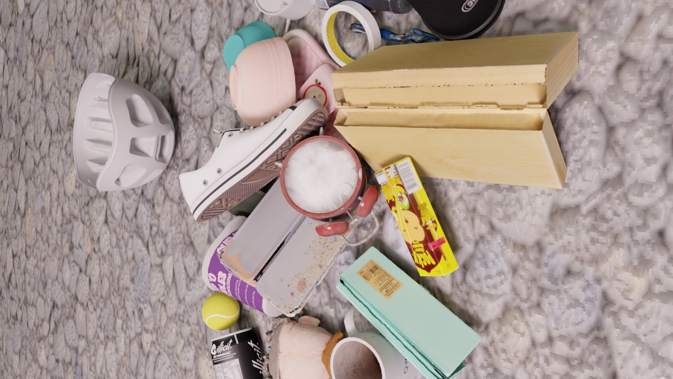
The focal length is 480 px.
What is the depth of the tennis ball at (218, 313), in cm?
85.1
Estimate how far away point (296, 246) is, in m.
0.671
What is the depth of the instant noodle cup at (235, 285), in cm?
75.5
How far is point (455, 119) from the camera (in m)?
0.489
